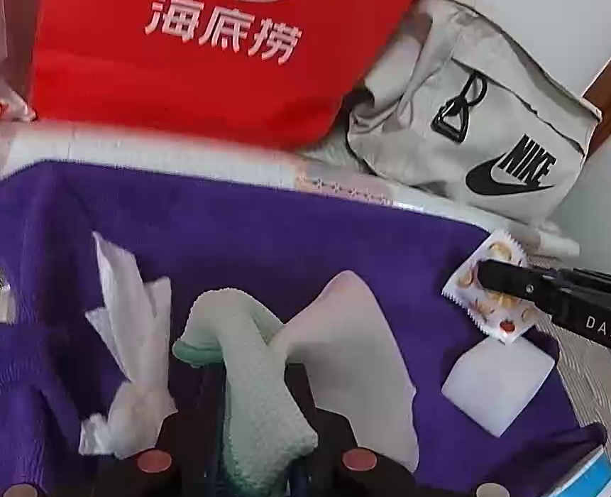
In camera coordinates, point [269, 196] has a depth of 10 in.
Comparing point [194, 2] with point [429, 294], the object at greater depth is point [429, 294].
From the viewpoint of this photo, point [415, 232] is 12 in away.
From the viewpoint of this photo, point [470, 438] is 10 in away.
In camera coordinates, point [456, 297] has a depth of 12 in.
